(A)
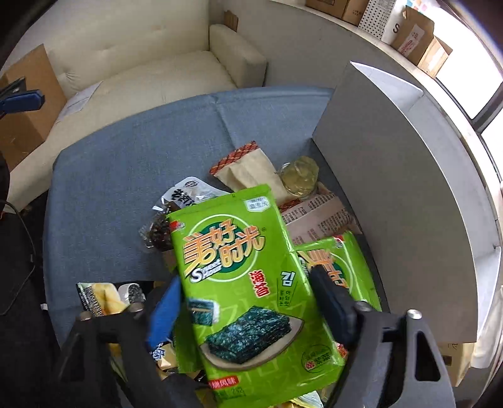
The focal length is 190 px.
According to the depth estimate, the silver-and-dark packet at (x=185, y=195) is 7 in from the camera.
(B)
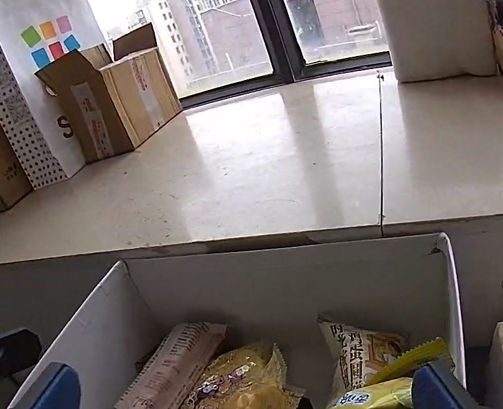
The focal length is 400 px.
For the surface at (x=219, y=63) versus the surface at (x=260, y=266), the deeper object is the surface at (x=219, y=63).
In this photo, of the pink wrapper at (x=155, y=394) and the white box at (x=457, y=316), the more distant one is the pink wrapper.
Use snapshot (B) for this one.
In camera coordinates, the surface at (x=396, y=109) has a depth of 19 in.
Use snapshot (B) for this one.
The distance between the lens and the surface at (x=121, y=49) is 33 in.
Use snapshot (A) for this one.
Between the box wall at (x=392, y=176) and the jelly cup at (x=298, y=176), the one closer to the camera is the box wall.
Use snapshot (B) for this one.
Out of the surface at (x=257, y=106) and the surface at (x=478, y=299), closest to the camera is the surface at (x=478, y=299).
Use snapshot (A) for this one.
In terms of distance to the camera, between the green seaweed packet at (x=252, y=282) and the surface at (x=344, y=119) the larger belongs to the surface at (x=344, y=119).
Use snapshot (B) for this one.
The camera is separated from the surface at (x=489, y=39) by 19 in.
